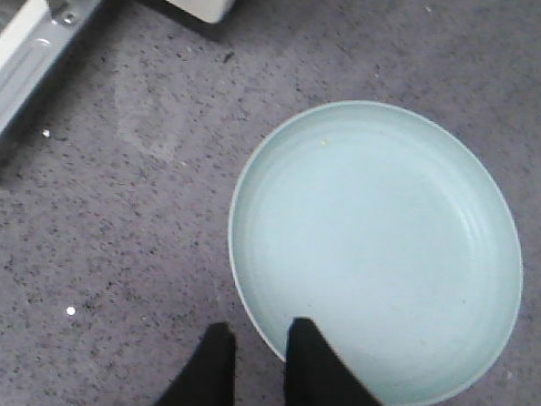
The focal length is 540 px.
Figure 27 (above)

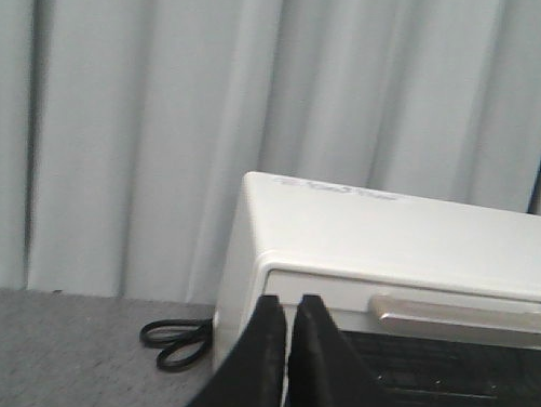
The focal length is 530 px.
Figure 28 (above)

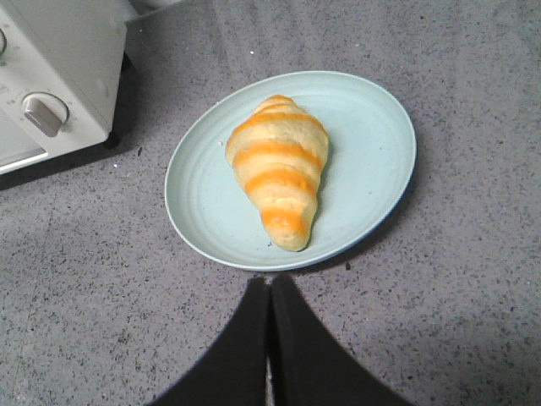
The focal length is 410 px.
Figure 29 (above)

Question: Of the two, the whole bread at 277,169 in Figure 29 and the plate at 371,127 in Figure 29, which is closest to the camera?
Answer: the whole bread

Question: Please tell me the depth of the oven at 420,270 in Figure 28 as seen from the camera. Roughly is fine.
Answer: ~0.38 m

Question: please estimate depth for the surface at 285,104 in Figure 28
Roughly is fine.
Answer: ~0.64 m

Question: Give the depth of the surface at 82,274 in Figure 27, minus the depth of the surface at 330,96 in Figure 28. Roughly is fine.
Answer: -0.31 m

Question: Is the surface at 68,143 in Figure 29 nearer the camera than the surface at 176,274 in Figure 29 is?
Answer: no

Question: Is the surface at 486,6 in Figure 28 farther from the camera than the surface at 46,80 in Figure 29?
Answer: yes

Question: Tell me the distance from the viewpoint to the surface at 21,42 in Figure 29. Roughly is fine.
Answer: ~0.32 m

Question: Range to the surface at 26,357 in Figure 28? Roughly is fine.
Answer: ~0.53 m

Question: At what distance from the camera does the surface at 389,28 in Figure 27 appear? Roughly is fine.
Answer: ~0.44 m

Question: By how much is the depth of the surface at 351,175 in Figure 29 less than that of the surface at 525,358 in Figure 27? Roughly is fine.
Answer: 0.05 m

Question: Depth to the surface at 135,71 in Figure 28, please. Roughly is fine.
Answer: ~0.60 m

